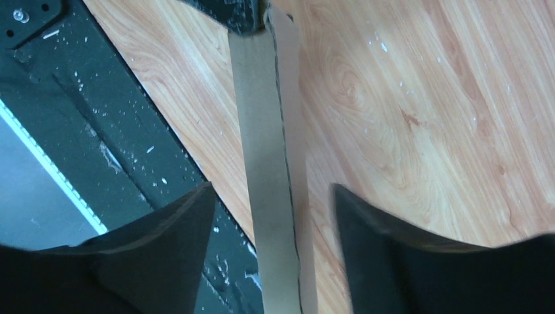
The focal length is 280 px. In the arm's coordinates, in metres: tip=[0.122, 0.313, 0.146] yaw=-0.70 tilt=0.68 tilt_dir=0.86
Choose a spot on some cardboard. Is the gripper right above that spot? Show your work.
Cardboard: at (264, 52)
Spot straight below the gripper: (263, 189)
Error right in the image ~ 0.002 m
Error up in the image ~ 0.067 m
Image right, in the arm's axes = (cos(yaw), sin(yaw)) = (cos(-0.70), sin(-0.70)) = (0.765, -0.644)
Image up, in the arm's axes = (-sin(yaw), cos(yaw)) = (0.644, 0.765)
Move = error right * image right + error up * image up = 0.002 * (0.765, -0.644) + 0.067 * (0.644, 0.765) = (0.045, 0.050) m
Target = tip + move = (0.122, 0.313) + (0.045, 0.050) = (0.167, 0.363) m
Length of the move = sqrt(0.045**2 + 0.050**2) = 0.067 m
Lined up (within 0.02 m)? 0.067 >= 0.02, so no
